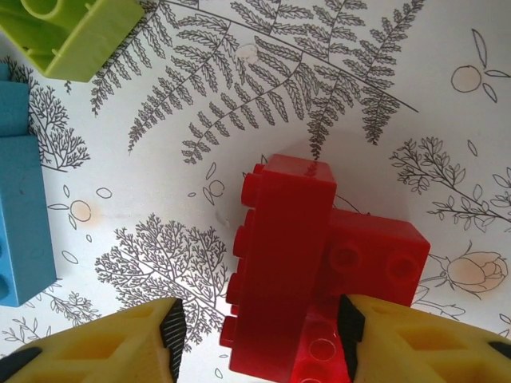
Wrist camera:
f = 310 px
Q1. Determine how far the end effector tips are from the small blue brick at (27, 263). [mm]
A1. 93 mm

